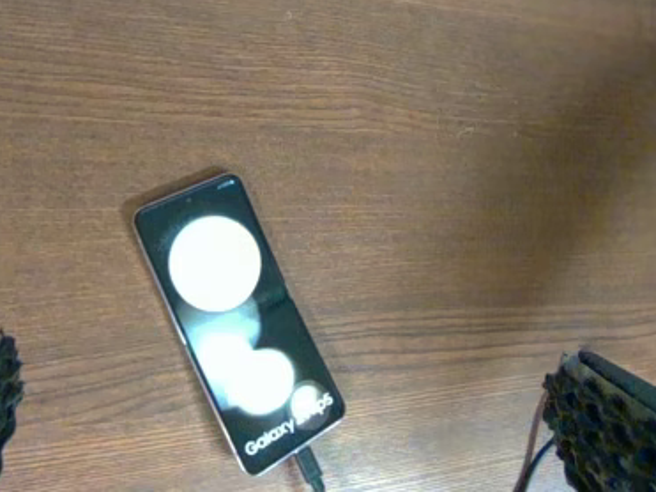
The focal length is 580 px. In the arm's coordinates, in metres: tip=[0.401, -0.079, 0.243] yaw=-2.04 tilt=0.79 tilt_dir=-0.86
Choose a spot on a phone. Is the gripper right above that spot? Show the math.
Phone: at (269, 386)
Going straight down, the gripper lands at: (130, 341)
Gap right in the image ≈ 0.080 m
Gap up in the image ≈ -0.025 m
Image right, in the arm's axes = (cos(yaw), sin(yaw)) = (cos(-2.04), sin(-2.04)) = (-0.452, -0.892)
Image up, in the arm's axes = (-sin(yaw), cos(yaw)) = (0.892, -0.452)
Move = gap right × image right + gap up × image up = 0.080 × (-0.452, -0.892) + (-0.025) × (0.892, -0.452) = (-0.058, -0.060) m
New position = tip + move = (0.401, -0.079) + (-0.058, -0.060) = (0.343, -0.139) m
Distance to move = √((-0.058)² + (-0.060)²) = 0.083 m
Lined up (within 0.02 m)? 0.083 ≥ 0.02, so no
